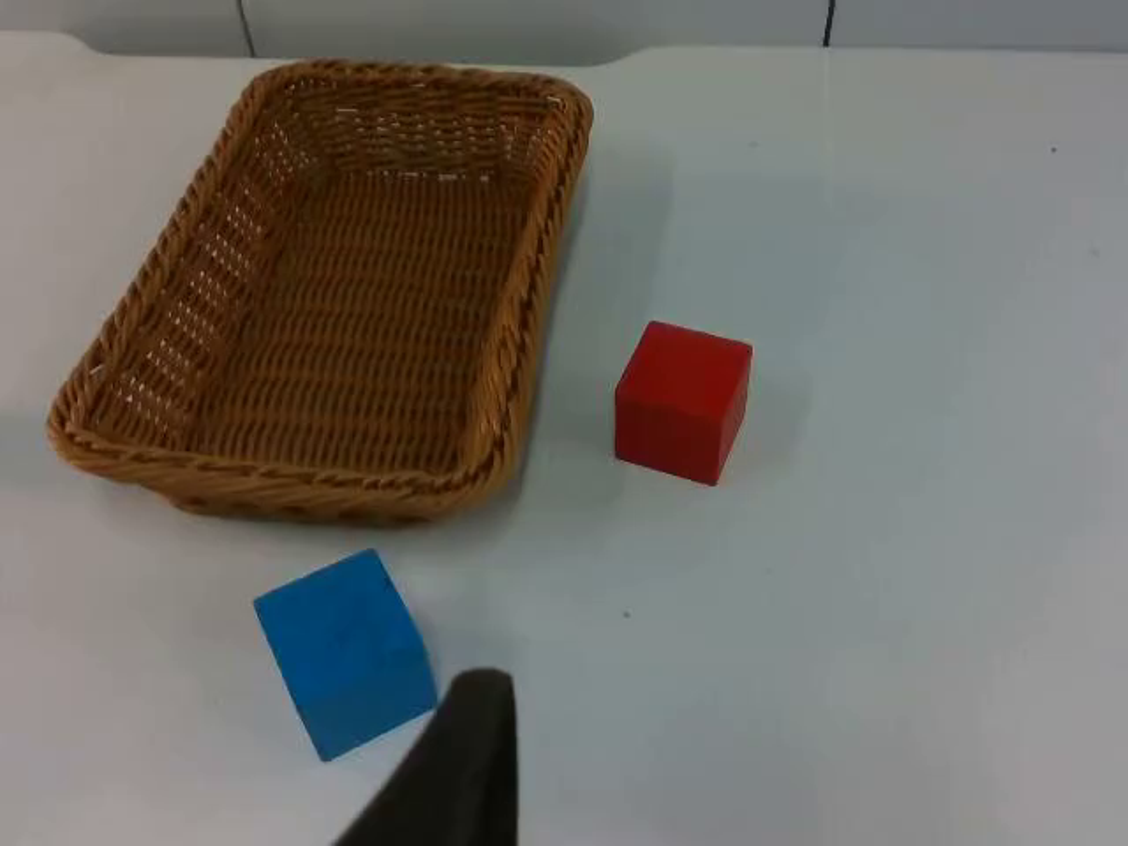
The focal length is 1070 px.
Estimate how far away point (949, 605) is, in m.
0.442
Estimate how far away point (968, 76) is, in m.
0.689
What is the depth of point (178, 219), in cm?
51.6
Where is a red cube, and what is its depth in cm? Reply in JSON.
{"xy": [682, 399], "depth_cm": 45.7}
